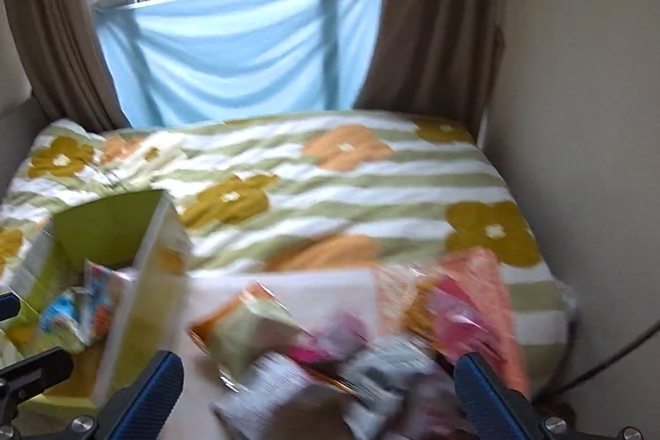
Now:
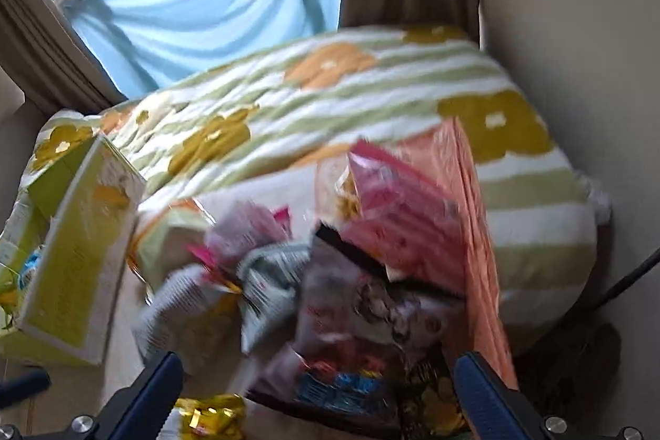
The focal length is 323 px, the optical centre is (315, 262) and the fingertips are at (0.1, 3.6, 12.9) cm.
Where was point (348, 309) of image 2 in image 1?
[450, 410]
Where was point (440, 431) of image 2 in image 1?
out of view
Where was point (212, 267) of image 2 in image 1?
[306, 363]
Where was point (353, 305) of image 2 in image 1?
[455, 408]
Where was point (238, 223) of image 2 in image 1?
[344, 333]
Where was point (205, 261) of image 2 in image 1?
[301, 357]
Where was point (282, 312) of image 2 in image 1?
[394, 411]
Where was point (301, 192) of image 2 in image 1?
[365, 296]
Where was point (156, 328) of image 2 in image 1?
[270, 419]
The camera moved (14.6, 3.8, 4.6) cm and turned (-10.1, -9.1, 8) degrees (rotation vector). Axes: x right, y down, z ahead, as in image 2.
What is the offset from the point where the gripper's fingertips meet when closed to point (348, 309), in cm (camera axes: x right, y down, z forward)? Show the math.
Same point in image 1: (450, 410)
Lens distortion: too large to triangulate
Depth ≈ 18.4 cm
Right of the camera = (x - centre x) × depth / focal length = (348 - 315) × 18.4 / 323 = 1.9 cm
Down from the camera = (y - centre y) × depth / focal length = (309 - 262) × 18.4 / 323 = 2.7 cm
From the fingertips = (right, down, depth) - fingertips = (1.9, 2.7, 18.4) - (0.1, 3.6, 12.9) = (1.8, -0.9, 5.5) cm
Between the fingers? no
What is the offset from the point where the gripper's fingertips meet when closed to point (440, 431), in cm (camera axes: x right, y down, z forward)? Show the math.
Same point in image 1: out of view, so can't triangulate
Depth ≈ 19.6 cm
Right of the camera ≈ 9.0 cm
Down from the camera ≈ 12.1 cm
From the fingertips = (right, down, depth) - fingertips = (9.0, 12.1, 19.6) - (0.1, 3.6, 12.9) = (8.9, 8.5, 6.7) cm
Between the fingers? no
